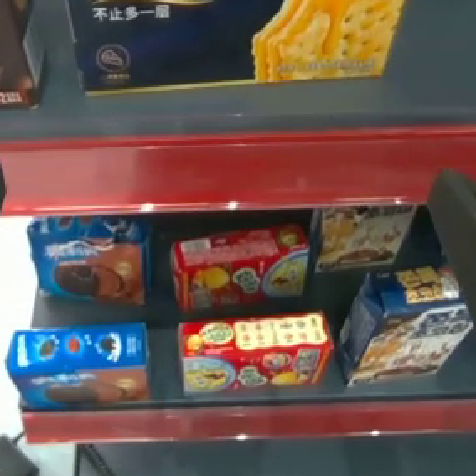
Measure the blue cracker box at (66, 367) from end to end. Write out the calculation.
Actual size ~ 13.0 cm
Opposite edges: (9, 371), (146, 362)
Size in the image = sqrt((146 - 9)**2 + (371 - 362)**2) = 137 px
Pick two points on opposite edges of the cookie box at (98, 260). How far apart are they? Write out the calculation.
Actual size ~ 12.9 cm
Opposite edges: (34, 260), (146, 260)
Size in the image = 146 - 34 = 112 px
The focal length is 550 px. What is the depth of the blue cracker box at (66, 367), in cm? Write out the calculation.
Depth = focal length * actual size / size in the image = 550 * 13.0 / 137 = 52.2 cm
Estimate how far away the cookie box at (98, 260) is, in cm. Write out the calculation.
Depth = focal length * actual size / size in the image = 550 * 12.9 / 112 = 63.3 cm
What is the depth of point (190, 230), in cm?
63.4
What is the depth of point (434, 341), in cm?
52.7
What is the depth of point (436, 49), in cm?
30.1
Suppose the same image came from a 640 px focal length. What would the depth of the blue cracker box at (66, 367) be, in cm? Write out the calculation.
Depth = focal length * actual size / size in the image = 640 * 13.0 / 137 = 60.7 cm
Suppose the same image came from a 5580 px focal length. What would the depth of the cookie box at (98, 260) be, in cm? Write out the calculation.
Depth = focal length * actual size / size in the image = 5580 * 12.9 / 112 = 642.7 cm
